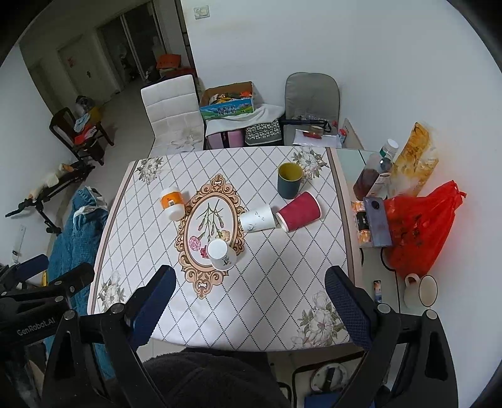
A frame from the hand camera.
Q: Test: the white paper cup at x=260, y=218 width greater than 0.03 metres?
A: yes
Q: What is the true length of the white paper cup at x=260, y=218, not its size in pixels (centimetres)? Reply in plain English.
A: The estimated length of the white paper cup at x=260, y=218 is 8.9 centimetres.
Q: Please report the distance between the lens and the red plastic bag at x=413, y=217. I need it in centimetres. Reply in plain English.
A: The estimated depth of the red plastic bag at x=413, y=217 from the camera is 39.4 centimetres.
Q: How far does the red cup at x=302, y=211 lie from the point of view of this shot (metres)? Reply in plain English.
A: The distance between the lens and the red cup at x=302, y=211 is 0.505 metres.
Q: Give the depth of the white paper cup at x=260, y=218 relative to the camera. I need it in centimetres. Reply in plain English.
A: The depth of the white paper cup at x=260, y=218 is 51.1 centimetres.
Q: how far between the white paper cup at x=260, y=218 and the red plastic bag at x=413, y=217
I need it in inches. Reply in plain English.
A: The estimated distance from the red plastic bag at x=413, y=217 to the white paper cup at x=260, y=218 is 17.5 inches.
